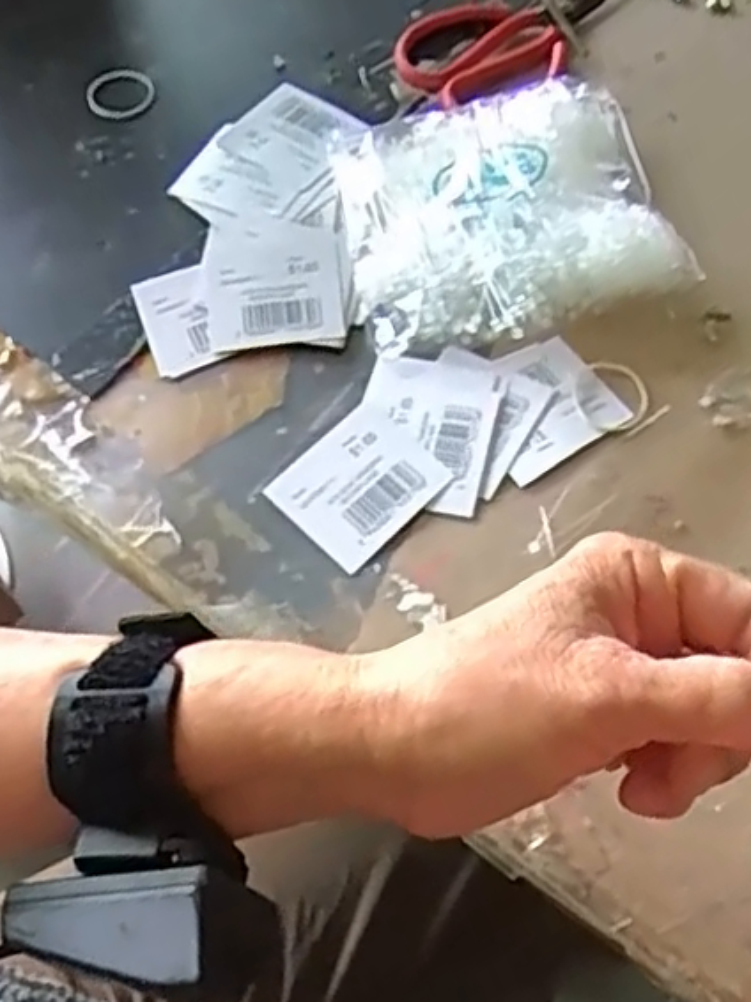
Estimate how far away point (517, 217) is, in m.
0.43
